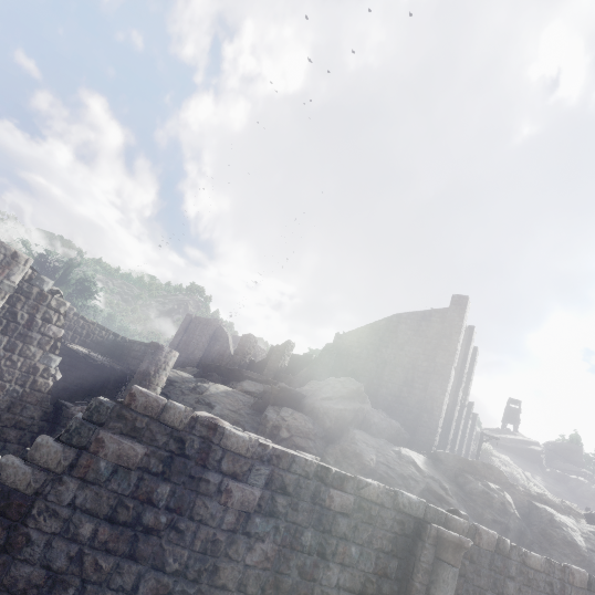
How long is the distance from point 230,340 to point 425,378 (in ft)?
68.5

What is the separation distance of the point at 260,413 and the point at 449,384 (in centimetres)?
1388

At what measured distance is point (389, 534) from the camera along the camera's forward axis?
711cm

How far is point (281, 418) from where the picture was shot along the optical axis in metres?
19.6

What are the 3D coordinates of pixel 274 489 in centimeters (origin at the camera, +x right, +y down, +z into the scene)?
(-42, 365, 646)

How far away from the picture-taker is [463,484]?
18438 mm

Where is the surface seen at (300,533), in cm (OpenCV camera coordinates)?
(6, 452, 645)

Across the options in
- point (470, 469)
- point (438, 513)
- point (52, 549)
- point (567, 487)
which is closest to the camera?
point (52, 549)

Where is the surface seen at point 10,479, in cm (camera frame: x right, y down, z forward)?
(-424, 273, 519)

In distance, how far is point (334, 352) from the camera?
30793mm

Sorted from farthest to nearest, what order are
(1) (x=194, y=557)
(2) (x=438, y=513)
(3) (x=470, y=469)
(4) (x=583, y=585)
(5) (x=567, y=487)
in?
(5) (x=567, y=487), (3) (x=470, y=469), (4) (x=583, y=585), (2) (x=438, y=513), (1) (x=194, y=557)

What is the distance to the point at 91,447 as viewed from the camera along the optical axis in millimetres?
5625

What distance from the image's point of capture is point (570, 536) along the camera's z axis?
53.1 feet

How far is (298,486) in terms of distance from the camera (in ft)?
21.8

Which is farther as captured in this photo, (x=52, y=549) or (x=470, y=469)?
(x=470, y=469)

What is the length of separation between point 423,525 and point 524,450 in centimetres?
7887

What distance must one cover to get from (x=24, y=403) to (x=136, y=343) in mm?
11087

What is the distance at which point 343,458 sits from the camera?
17981 millimetres

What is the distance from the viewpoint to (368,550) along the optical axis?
6.90 m

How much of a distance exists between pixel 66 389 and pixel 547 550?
2813cm

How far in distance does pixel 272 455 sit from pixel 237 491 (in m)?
0.88

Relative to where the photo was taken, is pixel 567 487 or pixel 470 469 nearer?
pixel 470 469
